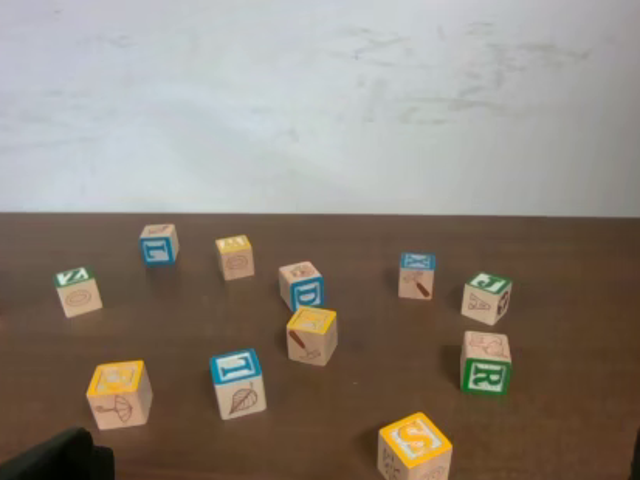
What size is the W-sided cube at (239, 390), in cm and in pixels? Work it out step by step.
True size ≈ 4.1 cm
Endpoints: (232, 354), (245, 414)
Size in the image = √((245 - 232)² + (414 - 354)²) = 61 px
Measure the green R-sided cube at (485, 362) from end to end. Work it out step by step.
True size ≈ 4.1 cm
Endpoints: (485, 333), (485, 394)
Size in the image = 394 - 333 = 61 px
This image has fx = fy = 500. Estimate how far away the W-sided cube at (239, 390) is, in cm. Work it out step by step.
Distance from the camera = focal length · true size / size in the image = 500 · 4.1 / 61 = 33.6 cm
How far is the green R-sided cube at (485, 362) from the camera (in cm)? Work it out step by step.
Distance from the camera = focal length · true size / size in the image = 500 · 4.1 / 61 = 33.6 cm
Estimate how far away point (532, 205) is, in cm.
60.5
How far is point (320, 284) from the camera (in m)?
0.428
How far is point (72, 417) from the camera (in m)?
0.332
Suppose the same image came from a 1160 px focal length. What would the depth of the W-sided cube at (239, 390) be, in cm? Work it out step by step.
Distance from the camera = focal length · true size / size in the image = 1160 · 4.1 / 61 = 78.0 cm
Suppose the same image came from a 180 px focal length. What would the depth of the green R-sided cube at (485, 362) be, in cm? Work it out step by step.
Distance from the camera = focal length · true size / size in the image = 180 · 4.1 / 61 = 12.1 cm
